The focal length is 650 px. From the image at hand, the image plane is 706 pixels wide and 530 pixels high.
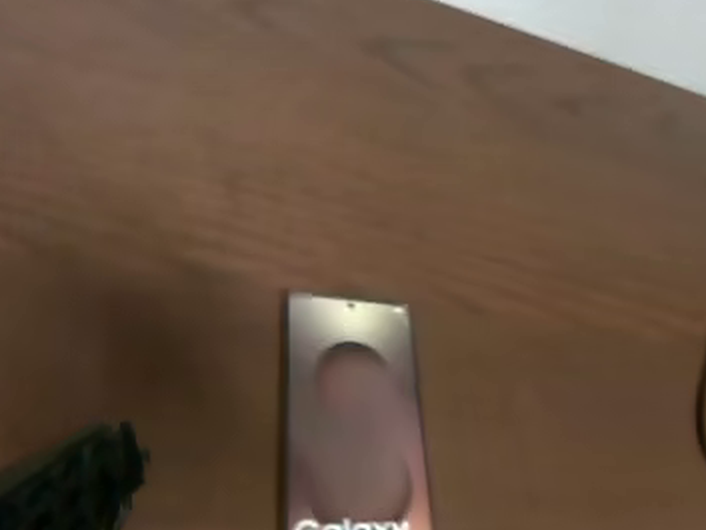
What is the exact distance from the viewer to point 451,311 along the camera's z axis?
0.42 metres

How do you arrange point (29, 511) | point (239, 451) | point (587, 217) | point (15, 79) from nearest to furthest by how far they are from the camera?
point (29, 511) < point (239, 451) < point (15, 79) < point (587, 217)

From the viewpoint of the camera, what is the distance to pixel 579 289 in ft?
1.56

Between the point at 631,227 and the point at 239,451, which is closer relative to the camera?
the point at 239,451

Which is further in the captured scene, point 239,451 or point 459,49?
point 459,49

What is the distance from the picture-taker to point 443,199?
0.48 meters

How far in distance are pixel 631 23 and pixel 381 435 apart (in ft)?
1.71

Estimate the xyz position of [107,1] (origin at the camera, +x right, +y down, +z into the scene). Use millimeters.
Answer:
(-167, -182, 464)

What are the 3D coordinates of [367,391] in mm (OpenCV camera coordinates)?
(9, 70, 368)

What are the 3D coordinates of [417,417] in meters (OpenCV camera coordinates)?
(0.037, 0.086, 0.371)

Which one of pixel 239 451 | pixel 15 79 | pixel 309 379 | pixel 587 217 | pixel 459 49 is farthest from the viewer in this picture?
pixel 459 49

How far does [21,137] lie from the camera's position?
385mm

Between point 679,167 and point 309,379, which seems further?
point 679,167

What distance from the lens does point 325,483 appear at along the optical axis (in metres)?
0.33

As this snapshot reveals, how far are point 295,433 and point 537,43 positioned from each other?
496mm

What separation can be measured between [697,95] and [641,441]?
1.651 feet

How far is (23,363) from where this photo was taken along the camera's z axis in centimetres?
32.2

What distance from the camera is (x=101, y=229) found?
37.1 cm

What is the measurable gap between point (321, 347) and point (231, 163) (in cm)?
13.8

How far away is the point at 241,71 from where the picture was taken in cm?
47.4

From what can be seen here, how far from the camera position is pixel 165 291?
364 mm

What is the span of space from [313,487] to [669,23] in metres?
0.59

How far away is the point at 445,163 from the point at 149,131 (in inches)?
8.36
